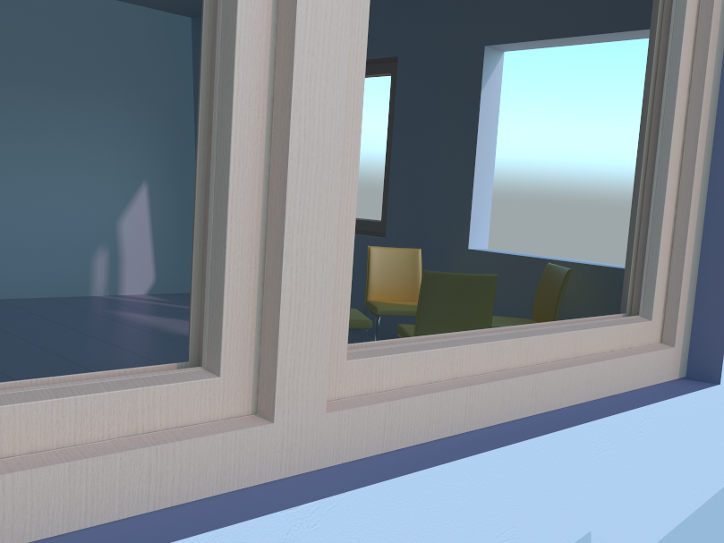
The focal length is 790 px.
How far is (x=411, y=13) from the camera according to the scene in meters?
5.38

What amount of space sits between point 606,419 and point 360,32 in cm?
67

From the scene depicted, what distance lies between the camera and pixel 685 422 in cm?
135

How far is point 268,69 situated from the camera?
31.2 inches

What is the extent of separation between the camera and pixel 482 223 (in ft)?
16.8

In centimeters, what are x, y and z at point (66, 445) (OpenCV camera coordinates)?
(-26, 15, 70)

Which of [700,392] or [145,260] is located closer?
[700,392]

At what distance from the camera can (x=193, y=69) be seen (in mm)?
7391

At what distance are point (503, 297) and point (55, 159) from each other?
3.88 metres

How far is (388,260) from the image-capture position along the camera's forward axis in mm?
4907

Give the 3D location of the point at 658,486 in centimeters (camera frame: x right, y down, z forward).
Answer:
(50, 36, 131)

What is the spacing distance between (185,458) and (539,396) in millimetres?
581

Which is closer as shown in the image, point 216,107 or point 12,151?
point 216,107

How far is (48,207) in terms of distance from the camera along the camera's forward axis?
21.3ft

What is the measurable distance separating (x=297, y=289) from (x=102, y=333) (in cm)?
469

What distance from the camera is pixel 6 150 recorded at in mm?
6275

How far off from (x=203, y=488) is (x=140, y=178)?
6.59 meters

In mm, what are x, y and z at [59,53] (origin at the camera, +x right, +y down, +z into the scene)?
(-2443, -1765, 6572)

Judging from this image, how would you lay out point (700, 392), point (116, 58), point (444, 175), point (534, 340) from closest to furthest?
point (534, 340) → point (700, 392) → point (444, 175) → point (116, 58)

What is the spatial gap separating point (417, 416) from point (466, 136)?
425 cm

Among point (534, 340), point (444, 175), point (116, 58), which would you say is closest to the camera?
point (534, 340)

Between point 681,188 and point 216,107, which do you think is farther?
point 681,188

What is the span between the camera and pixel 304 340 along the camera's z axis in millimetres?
832
